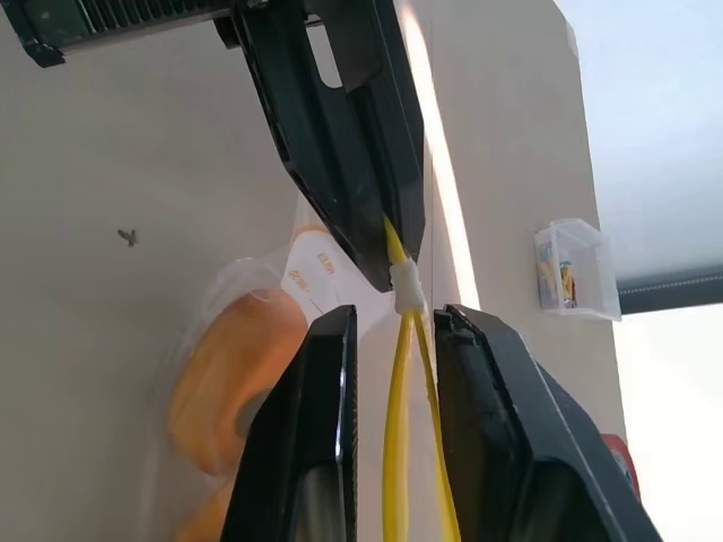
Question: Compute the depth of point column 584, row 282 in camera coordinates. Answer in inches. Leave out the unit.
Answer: 20.6

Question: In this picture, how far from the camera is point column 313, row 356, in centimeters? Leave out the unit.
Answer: 7.3

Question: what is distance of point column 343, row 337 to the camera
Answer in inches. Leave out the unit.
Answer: 3.1

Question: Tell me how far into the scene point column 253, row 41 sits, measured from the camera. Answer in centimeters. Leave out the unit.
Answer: 9.2

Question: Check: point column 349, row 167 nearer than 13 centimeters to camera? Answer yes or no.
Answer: Yes.

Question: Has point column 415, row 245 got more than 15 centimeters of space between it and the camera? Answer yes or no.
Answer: No.

